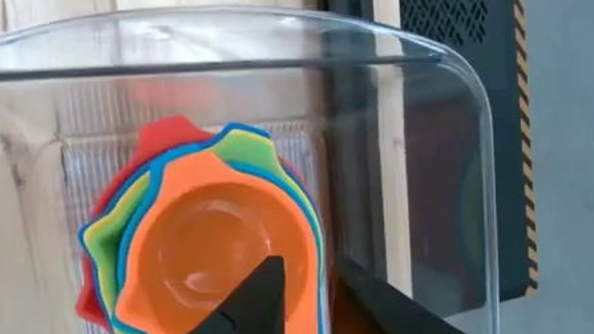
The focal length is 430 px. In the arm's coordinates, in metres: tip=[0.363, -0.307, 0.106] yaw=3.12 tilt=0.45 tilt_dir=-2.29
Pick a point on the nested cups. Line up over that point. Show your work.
Nested cups: pixel (196, 260)
Going straight down, the gripper lands at: (268, 254)
Error right in the image ≈ -0.023 m
Error up in the image ≈ -0.001 m
Image right, in the arm's axes = (cos(yaw), sin(yaw)) = (cos(3.12), sin(3.12)) = (-1.000, 0.022)
Image up, in the arm's axes = (-sin(yaw), cos(yaw)) = (-0.022, -1.000)
Move = error right * image right + error up * image up = -0.023 * (-1.000, 0.022) + (-0.001) * (-0.022, -1.000) = (0.023, 0.000) m
New position = tip + move = (0.363, -0.307) + (0.023, 0.000) = (0.386, -0.307) m
Length of the move = sqrt(0.023^2 + 0.000^2) = 0.023 m
Lined up to begin with (within 0.02 m)? 0.023 >= 0.02, so no
